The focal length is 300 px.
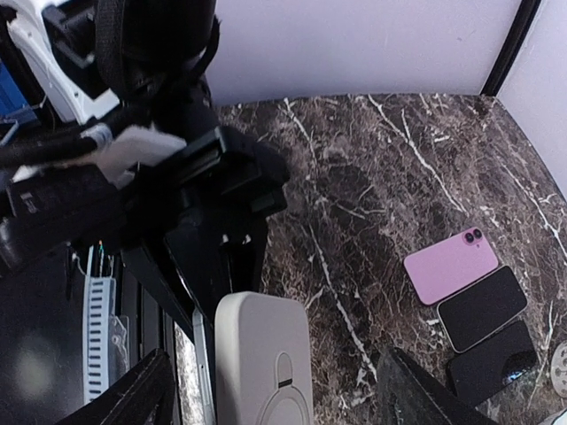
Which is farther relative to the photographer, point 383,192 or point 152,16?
point 383,192

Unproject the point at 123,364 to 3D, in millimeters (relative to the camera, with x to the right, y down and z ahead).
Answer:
(-179, 178, 298)

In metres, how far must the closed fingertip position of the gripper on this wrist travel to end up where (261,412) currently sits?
0.038

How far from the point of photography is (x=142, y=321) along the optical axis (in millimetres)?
326

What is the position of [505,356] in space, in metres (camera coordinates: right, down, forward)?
(0.292, 0.182, 0.279)

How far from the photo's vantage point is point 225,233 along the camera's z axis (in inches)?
5.34

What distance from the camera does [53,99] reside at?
46.9 centimetres

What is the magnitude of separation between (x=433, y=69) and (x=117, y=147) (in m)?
0.668

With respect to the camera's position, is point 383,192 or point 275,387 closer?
point 275,387

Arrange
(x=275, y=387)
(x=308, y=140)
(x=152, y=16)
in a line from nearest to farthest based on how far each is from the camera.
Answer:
(x=152, y=16), (x=275, y=387), (x=308, y=140)

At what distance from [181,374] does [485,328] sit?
37.3 centimetres

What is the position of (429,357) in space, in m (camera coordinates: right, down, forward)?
(0.181, 0.169, 0.298)

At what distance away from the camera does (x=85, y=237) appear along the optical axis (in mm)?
83

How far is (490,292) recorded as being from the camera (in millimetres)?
323

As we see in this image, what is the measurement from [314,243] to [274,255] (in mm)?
53

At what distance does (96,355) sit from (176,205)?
307mm

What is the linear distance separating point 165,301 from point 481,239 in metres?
0.416

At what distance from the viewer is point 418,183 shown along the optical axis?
0.423 m

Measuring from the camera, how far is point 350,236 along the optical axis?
382 millimetres

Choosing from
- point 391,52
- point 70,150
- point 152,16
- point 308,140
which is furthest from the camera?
point 391,52

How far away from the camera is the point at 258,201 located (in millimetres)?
158

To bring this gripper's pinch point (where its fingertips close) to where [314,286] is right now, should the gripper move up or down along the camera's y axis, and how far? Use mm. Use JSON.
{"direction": "down", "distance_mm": 34}

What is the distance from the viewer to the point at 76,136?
79mm

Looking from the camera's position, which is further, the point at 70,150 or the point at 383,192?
the point at 383,192

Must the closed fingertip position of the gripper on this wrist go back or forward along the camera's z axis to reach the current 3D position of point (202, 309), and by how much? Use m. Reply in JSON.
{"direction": "forward", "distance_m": 0.035}

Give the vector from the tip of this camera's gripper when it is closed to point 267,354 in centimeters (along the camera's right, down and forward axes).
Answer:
(-0.4, 1.1, 3.1)

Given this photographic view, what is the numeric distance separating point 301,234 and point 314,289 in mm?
74
